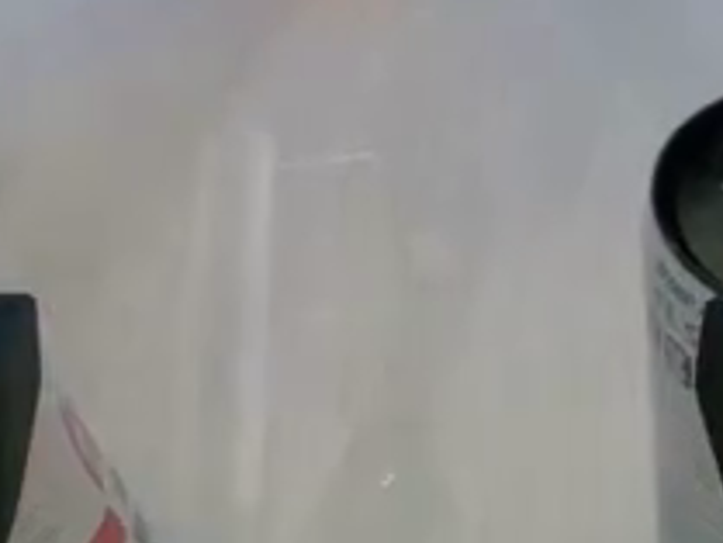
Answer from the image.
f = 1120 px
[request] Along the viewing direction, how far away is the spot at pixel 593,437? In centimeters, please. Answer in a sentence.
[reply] In camera coordinates, the spot at pixel 593,437 has a depth of 35.0 cm.
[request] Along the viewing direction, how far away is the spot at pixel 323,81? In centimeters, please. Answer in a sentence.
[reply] In camera coordinates, the spot at pixel 323,81 has a depth of 48.2 cm.
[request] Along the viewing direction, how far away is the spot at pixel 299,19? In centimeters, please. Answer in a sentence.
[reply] In camera coordinates, the spot at pixel 299,19 has a depth of 51.3 cm.
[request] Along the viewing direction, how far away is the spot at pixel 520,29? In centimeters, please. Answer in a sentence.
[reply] In camera coordinates, the spot at pixel 520,29 has a depth of 47.9 cm.
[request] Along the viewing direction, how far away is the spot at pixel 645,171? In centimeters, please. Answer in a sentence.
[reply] In camera coordinates, the spot at pixel 645,171 has a depth of 41.4 cm.
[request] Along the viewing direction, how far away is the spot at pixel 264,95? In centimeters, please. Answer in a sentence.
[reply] In camera coordinates, the spot at pixel 264,95 has a depth of 48.4 cm.
